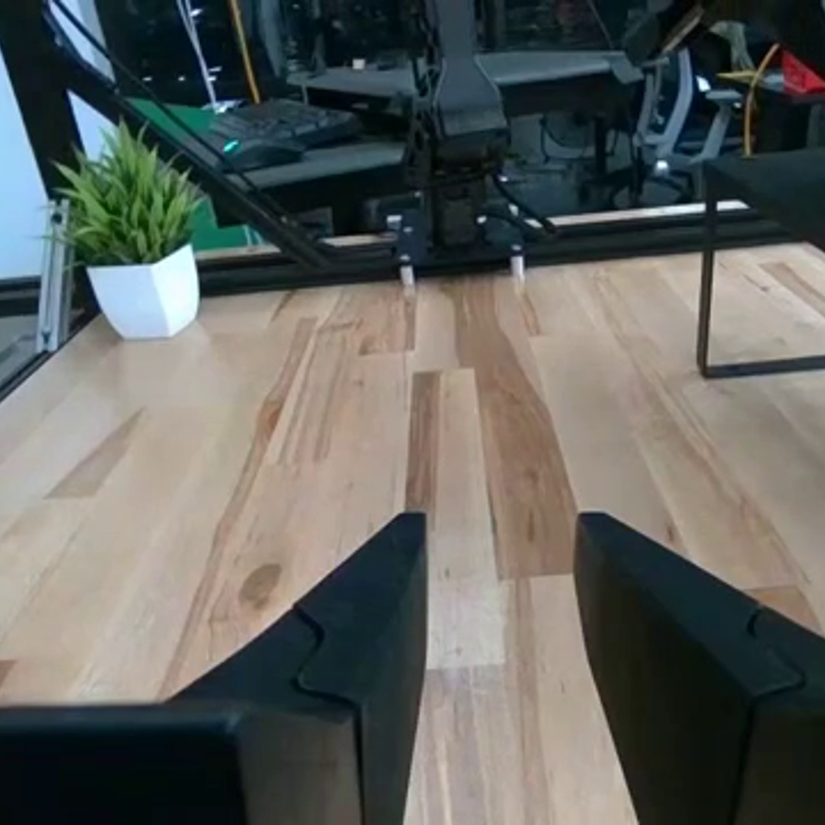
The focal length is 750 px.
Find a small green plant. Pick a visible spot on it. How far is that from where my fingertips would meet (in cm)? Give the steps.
Where the fingertips would meet: at (520, 550), depth ≈ 10.9 cm
Small green plant: at (134, 198), depth ≈ 58.2 cm
Forward = object depth − fingertip depth = 58.2 − 10.9 = 47.3 cm
Right of the fingertips ≈ -25.5 cm
Down from the fingertips ≈ -19.3 cm
Total distance = √(forward² + right² + down²) = √(47.3² + (-25.5)² + (-19.3)²) = 57.1 cm
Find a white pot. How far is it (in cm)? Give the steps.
Pixel: (147, 296)
Opposite edges: (101, 307), (197, 286)
Apparent size = √((197 − 101)² + (307 − 286)²) = 98 px
True size ≈ 8.1 cm
Distance from the camera = focal length × true size / apparent size = 750 × 8.1 / 98 = 62.0 cm
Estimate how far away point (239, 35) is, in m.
2.748
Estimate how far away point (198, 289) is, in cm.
73.6
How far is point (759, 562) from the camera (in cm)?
33.4
